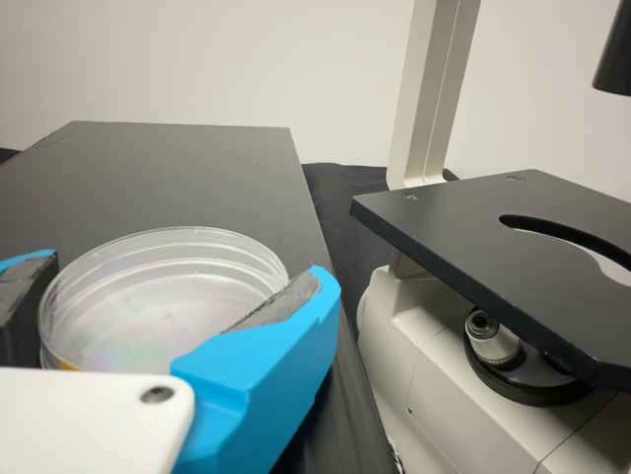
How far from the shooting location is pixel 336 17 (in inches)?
33.12

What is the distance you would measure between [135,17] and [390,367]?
81.7cm

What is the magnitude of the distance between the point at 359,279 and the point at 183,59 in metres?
0.616

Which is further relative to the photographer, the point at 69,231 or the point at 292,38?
the point at 292,38

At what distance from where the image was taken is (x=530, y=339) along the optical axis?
17.1 centimetres

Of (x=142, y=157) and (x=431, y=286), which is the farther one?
(x=142, y=157)

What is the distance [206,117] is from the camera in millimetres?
910

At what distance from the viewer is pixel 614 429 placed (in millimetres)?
219

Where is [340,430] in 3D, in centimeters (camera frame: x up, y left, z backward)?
(-6.5, -0.8, -14.6)

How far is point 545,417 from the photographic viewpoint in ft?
0.763

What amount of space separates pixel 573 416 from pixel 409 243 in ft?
0.412

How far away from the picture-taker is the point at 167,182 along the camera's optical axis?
0.343m

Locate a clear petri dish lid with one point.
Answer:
[159, 286]

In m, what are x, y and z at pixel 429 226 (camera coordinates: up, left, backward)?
(0.005, -0.063, -0.240)

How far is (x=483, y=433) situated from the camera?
0.246 meters

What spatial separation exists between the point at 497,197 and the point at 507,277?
0.109 m

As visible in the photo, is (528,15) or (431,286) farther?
(528,15)

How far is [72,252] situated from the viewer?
24.0 cm
